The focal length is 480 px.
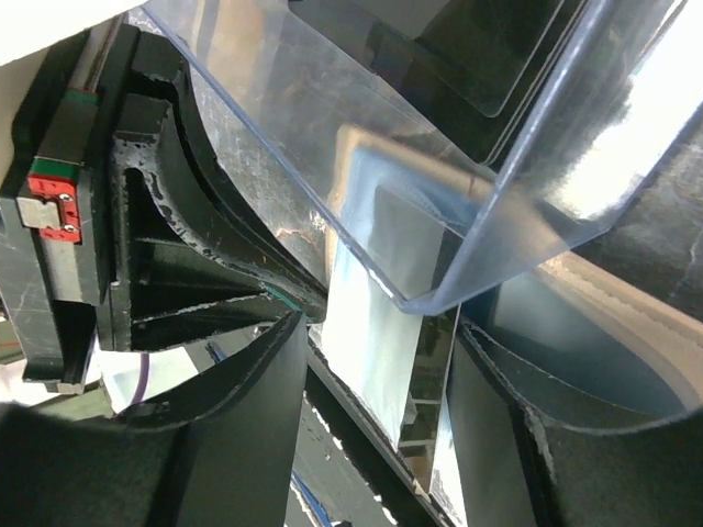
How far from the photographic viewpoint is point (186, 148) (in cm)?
13.8

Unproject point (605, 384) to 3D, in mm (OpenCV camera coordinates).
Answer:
(65, 31, 117)

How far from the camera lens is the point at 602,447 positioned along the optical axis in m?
0.04

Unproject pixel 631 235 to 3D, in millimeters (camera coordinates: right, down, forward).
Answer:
(64, -6, 104)

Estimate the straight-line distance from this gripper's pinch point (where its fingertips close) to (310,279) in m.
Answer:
0.06

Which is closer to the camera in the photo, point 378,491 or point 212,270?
point 212,270

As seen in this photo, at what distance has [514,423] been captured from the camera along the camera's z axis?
7.0 cm

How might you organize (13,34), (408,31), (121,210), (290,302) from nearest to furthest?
(13,34) < (121,210) < (408,31) < (290,302)

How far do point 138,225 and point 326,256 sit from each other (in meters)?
0.09

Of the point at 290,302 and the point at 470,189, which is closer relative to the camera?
the point at 470,189

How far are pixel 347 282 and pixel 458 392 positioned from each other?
77 millimetres

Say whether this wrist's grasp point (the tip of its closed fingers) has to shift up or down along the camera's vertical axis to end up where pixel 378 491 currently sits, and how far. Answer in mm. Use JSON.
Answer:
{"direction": "down", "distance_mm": 89}

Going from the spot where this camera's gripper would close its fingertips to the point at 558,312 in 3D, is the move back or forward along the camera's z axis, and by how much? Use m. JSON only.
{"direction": "back", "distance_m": 0.026}

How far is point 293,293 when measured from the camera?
18.4 cm

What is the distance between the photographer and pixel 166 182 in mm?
117

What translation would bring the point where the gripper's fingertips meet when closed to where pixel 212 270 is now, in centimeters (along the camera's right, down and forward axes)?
(-5.5, -1.5, 1.7)

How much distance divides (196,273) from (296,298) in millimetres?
39

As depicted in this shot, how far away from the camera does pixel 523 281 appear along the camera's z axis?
13.0cm

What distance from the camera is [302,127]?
0.649ft

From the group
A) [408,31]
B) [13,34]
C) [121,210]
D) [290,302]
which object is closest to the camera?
[13,34]

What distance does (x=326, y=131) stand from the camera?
18.6 cm

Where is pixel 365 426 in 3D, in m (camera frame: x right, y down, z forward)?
(0.007, 0.079, 0.230)

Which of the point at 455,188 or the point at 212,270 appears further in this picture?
the point at 212,270

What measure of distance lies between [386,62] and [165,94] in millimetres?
68

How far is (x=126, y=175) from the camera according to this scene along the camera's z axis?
113mm

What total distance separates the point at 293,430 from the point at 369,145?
9.8cm
